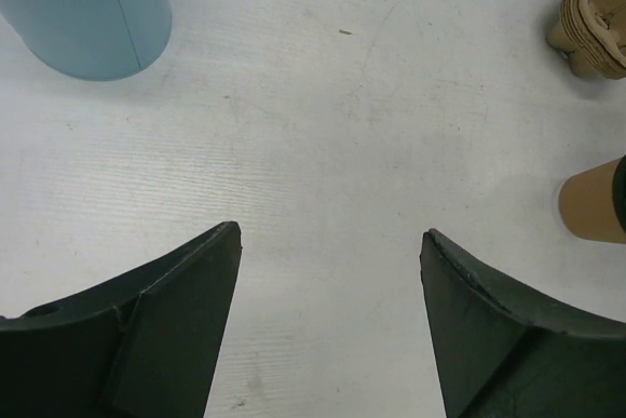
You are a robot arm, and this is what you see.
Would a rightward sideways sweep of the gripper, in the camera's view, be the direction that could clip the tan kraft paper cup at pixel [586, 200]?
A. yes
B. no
A. yes
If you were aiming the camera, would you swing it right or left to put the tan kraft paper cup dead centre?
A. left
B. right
B. right
